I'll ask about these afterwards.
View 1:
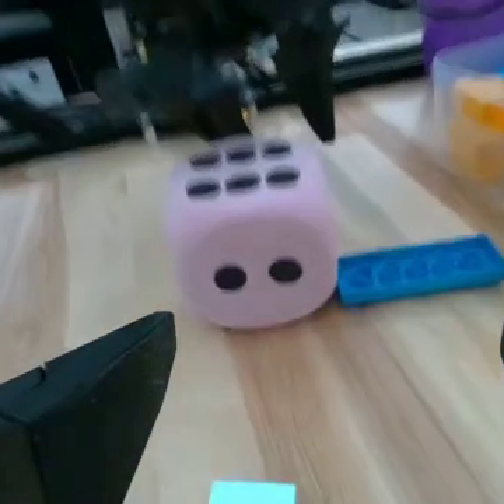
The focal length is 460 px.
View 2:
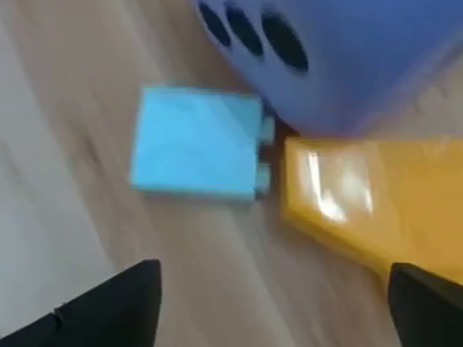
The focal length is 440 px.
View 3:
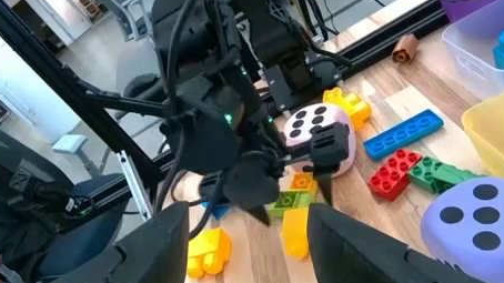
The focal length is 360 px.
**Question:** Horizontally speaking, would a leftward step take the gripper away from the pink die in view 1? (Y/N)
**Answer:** N.

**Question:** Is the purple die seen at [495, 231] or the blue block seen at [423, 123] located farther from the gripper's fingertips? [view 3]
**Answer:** The blue block.

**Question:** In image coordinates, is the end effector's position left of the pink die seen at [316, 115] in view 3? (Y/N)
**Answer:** Y.

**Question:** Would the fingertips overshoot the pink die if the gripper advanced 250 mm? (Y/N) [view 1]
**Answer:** Y.

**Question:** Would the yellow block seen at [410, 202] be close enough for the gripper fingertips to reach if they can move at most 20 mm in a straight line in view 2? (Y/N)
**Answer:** N.

